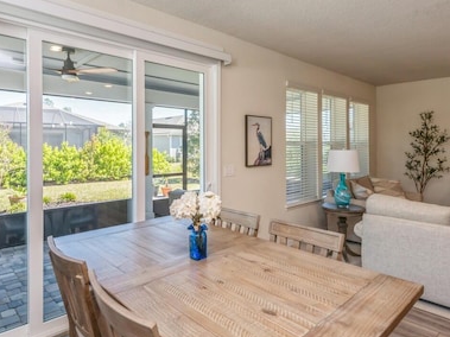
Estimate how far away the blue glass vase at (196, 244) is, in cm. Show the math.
Endpoints: (199, 225), (200, 260)
Physical size: about 18.2 cm
Size in the image = sqrt((200 - 199)^2 + (260 - 225)^2) = 35 px
Focal length: about 310 px
Depth = focal length * physical size / size in the image = 310 * 18.2 / 35 = 161.2 cm
